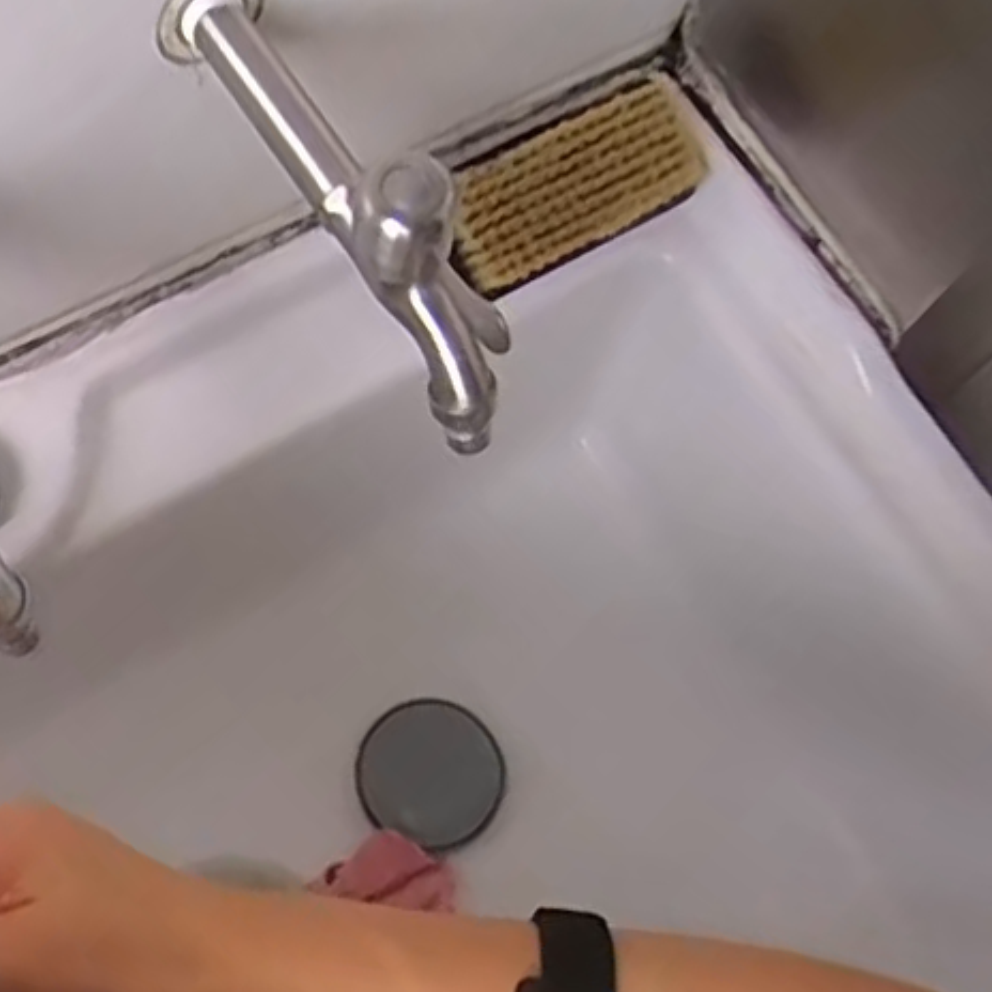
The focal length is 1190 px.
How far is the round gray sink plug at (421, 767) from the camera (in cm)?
67.3
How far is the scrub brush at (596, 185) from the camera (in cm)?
54.8
